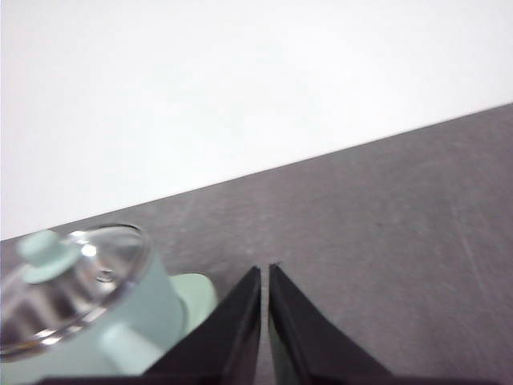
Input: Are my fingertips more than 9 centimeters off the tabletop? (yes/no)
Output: Yes.
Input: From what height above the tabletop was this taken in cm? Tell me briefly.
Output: The camera is at 29.4 centimeters.
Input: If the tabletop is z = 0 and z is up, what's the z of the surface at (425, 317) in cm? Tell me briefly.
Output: Its height is 0.0 centimeters.
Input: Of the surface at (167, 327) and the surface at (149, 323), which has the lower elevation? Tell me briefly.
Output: The surface at (167, 327) is lower.
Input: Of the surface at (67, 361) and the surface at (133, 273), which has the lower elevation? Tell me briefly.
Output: The surface at (67, 361) is lower.
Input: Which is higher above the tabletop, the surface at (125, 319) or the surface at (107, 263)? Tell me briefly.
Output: It's the surface at (107, 263).
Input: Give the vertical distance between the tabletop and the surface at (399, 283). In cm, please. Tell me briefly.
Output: It's 0.0 centimeters up.
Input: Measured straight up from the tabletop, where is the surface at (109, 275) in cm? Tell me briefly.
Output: Its height is 14.4 centimeters.
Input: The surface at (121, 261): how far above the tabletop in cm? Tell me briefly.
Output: It's 14.6 centimeters up.
